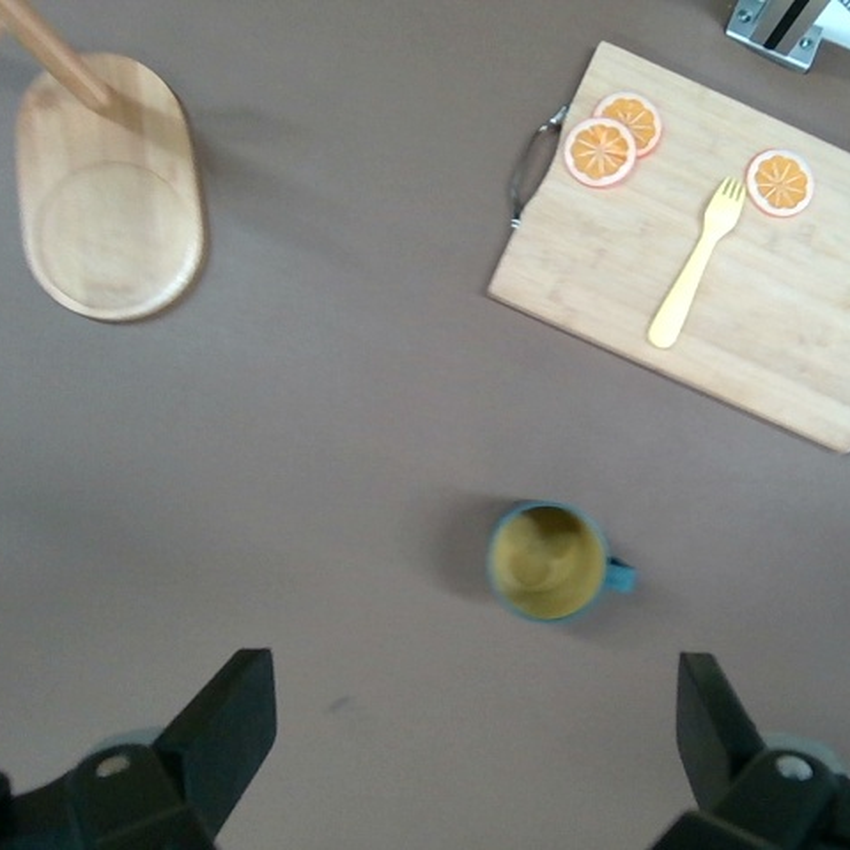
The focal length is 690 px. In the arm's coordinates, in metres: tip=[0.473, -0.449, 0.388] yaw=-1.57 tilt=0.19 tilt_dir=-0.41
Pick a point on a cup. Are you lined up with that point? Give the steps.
Cup: pixel (551, 565)
Where the gripper would land: (471, 550)
Offset right in the picture ≈ 0.064 m
Offset up in the picture ≈ -0.013 m
Picture right, in the arm's axes = (cos(yaw), sin(yaw)) = (cos(-1.57), sin(-1.57)) = (0.001, -1.000)
Picture up, in the arm's axes = (-sin(yaw), cos(yaw)) = (1.000, 0.001)
Move = offset right * picture right + offset up * picture up = 0.064 * (0.001, -1.000) + (-0.013) * (1.000, 0.001) = (-0.013, -0.064) m
Goal = tip + move = (0.473, -0.449) + (-0.013, -0.064) = (0.460, -0.513) m
Length of the move = sqrt((-0.013)^2 + (-0.064)^2) = 0.065 m
Lined up (within 0.02 m)? 0.065 >= 0.02, so no
